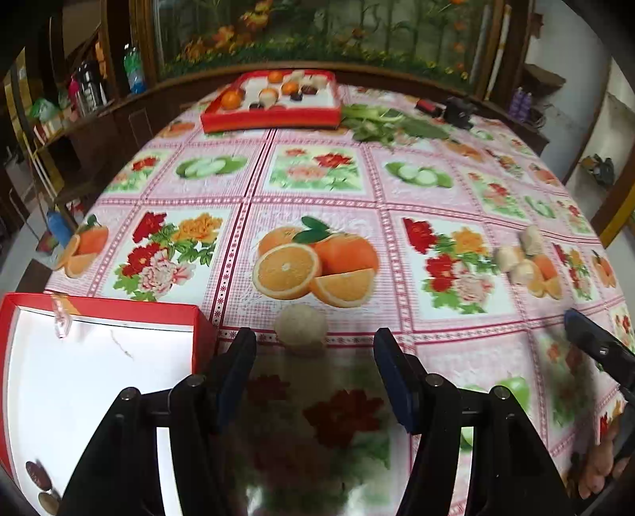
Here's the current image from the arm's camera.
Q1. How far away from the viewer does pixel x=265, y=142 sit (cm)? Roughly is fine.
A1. About 27 centimetres.

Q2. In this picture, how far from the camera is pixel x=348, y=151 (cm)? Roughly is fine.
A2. Around 26 centimetres.

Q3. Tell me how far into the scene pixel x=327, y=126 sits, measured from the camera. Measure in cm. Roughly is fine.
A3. Maybe 29 centimetres.

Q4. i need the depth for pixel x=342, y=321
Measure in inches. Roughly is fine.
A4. Estimated at 6 inches.

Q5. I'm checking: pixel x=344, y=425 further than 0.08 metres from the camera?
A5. Yes.

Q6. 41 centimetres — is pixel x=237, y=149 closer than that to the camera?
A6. Yes.

